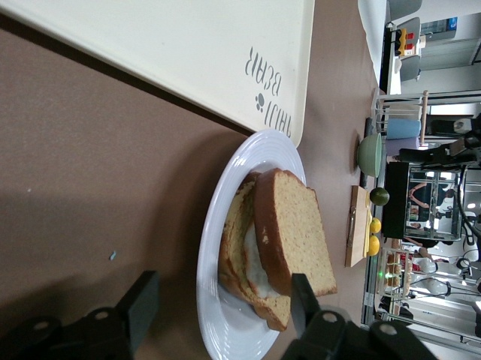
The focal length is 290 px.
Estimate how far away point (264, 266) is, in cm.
21.1
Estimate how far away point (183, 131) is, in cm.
21.2
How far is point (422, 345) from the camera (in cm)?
9.5
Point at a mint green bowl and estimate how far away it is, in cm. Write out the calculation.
Location: (370, 149)
Opposite edges: (369, 136), (369, 175)
Apparent size = 175 - 136 = 39 px
Actual size ≈ 11.3 cm
Distance = focal length × actual size / apparent size = 290 × 11.3 / 39 = 84.0 cm
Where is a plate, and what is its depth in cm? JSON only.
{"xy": [234, 333], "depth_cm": 24.2}
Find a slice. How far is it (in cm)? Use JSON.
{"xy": [289, 232], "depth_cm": 22.8}
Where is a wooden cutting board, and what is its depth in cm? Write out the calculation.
Location: (359, 214)
Opposite edges: (356, 263), (363, 188)
Apparent size = √((363 - 356)² + (263 - 188)²) = 75 px
Actual size ≈ 23.2 cm
Distance = focal length × actual size / apparent size = 290 × 23.2 / 75 = 89.7 cm
